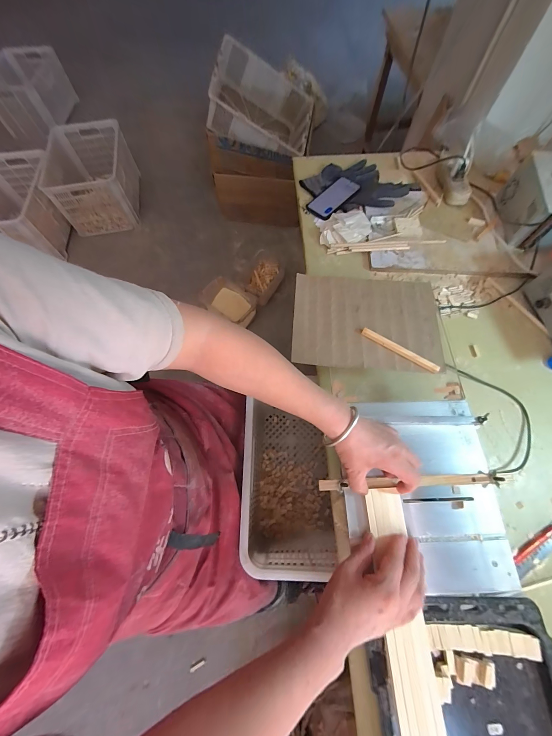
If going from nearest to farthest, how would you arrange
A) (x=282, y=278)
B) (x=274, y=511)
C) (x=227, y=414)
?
(x=227, y=414)
(x=274, y=511)
(x=282, y=278)

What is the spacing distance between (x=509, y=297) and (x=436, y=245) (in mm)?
210

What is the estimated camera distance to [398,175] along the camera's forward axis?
30.91 inches

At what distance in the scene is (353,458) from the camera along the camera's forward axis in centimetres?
36.8

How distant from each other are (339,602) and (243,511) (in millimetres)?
310

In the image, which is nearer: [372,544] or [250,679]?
[250,679]

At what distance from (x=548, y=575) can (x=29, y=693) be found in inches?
26.71

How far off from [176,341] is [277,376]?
0.127 meters

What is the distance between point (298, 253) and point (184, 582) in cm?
166.9

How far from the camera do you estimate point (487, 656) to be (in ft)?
1.327

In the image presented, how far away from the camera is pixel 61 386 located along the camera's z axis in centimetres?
20.0

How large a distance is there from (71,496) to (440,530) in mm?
463

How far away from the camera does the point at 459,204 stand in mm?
734

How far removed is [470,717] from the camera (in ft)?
1.284

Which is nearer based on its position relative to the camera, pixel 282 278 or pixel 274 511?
pixel 274 511

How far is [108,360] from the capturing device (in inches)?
9.37

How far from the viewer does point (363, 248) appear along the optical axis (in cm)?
69.4

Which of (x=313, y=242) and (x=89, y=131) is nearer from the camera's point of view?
(x=313, y=242)

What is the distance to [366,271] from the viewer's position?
68.8 centimetres

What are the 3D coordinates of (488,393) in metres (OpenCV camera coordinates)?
(0.441, 0.054, 0.566)

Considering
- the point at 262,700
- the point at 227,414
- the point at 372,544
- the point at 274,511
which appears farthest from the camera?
the point at 274,511

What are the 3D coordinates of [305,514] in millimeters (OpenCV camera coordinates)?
(87, 442, 820)

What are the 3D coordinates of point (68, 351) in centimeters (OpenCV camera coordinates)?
(-16.3, -1.3, 21.4)
